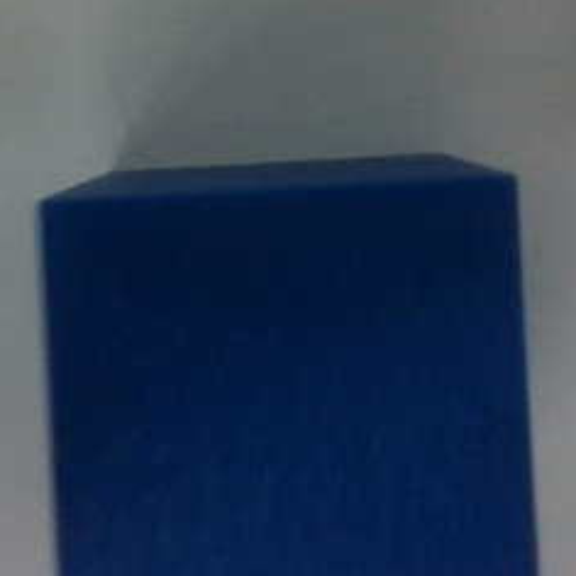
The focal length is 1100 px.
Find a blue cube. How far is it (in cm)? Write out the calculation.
Position in the image: (286, 298)
Opposite edges: (52, 408), (525, 384)
Size in pixels = √((525 - 52)² + (408 - 384)²) = 474 px
Physical size ≈ 4.9 cm
Distance = focal length · physical size / size in pixels = 1100 · 4.9 / 474 = 11.4 cm
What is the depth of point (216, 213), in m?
0.115
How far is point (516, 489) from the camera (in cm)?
11.5
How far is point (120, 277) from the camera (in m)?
0.115
